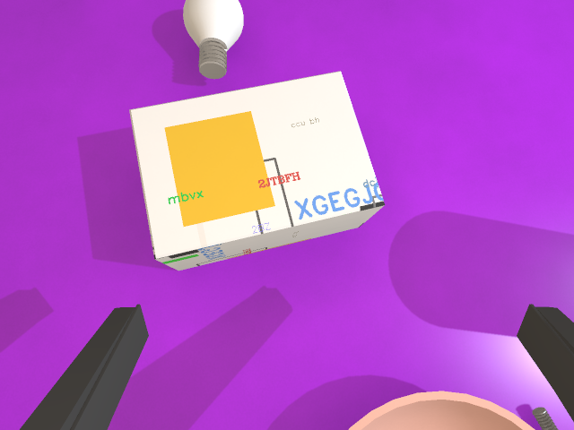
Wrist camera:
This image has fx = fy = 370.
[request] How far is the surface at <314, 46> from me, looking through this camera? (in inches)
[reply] ~8.2 inches
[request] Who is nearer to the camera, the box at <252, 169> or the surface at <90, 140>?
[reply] the box at <252, 169>
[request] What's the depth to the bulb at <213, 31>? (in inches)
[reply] ~7.1 inches
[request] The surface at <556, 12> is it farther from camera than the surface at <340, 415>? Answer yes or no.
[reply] yes
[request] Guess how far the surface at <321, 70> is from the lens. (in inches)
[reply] ~8.1 inches
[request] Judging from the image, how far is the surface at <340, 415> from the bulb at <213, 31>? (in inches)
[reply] ~7.4 inches
